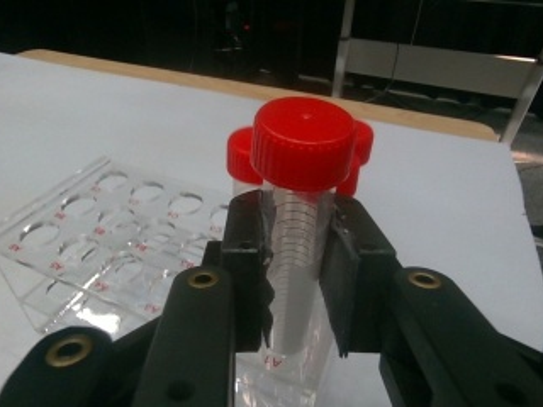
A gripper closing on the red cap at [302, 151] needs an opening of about 1.9cm.
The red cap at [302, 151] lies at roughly 6.7cm from the camera.
